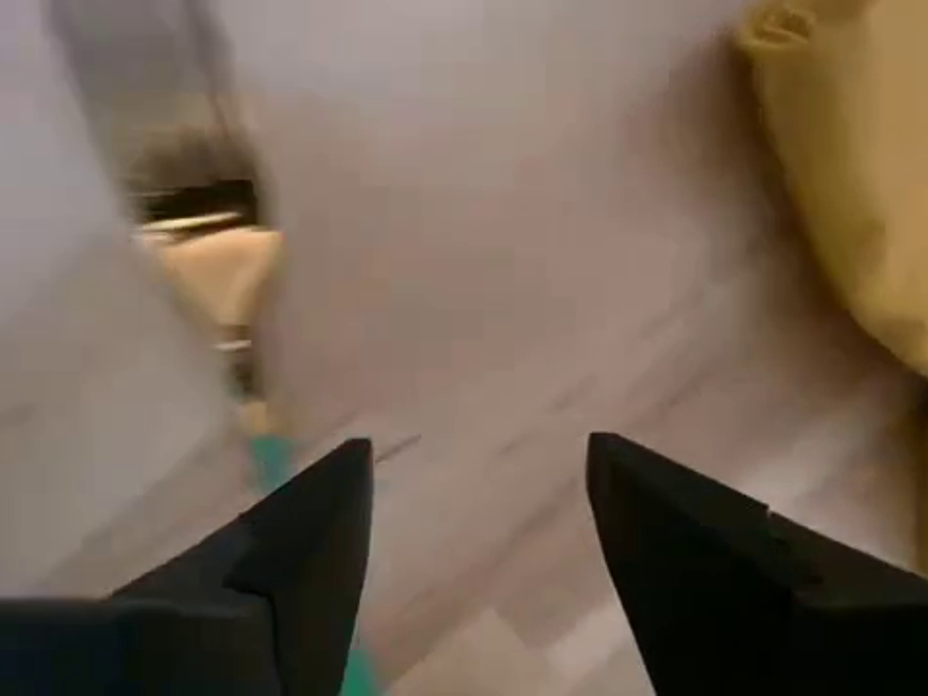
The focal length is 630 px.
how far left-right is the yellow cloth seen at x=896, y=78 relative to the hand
3.8 inches right.
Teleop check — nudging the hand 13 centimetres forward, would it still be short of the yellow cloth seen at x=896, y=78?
No.
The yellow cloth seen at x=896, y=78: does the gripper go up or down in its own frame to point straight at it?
Up.
